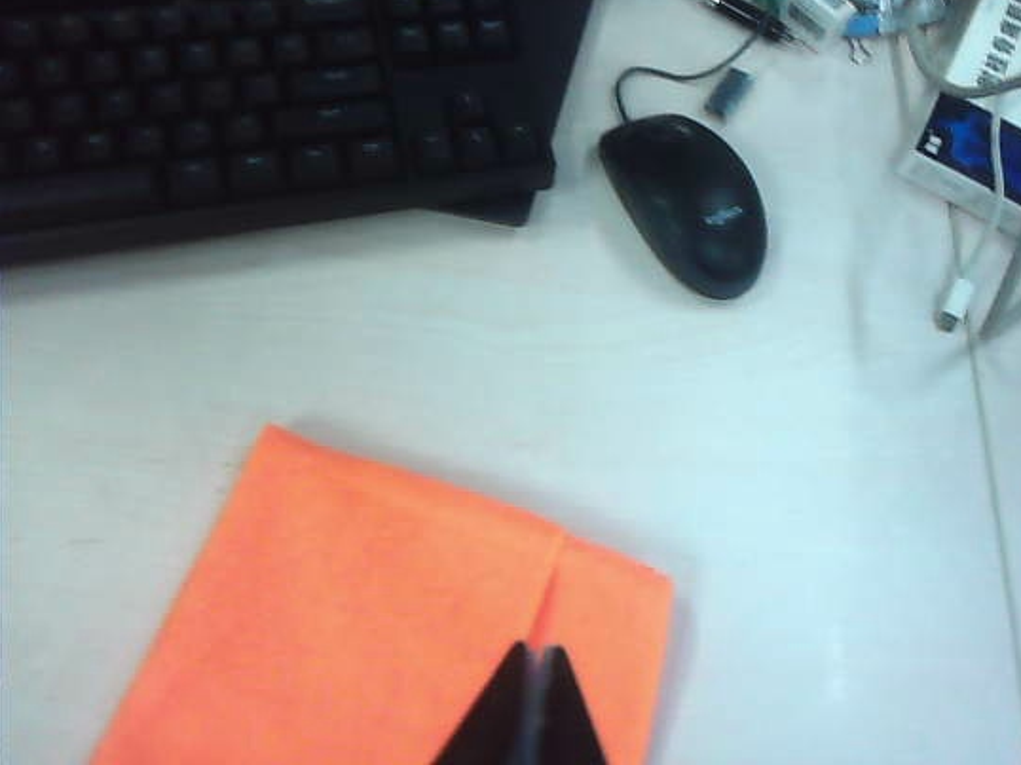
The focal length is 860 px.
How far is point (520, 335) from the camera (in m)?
0.398
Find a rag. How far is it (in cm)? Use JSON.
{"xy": [380, 615], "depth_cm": 31.6}
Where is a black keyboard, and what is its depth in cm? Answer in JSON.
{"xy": [247, 44], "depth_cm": 38.4}
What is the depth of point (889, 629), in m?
0.365
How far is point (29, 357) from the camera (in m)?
0.353
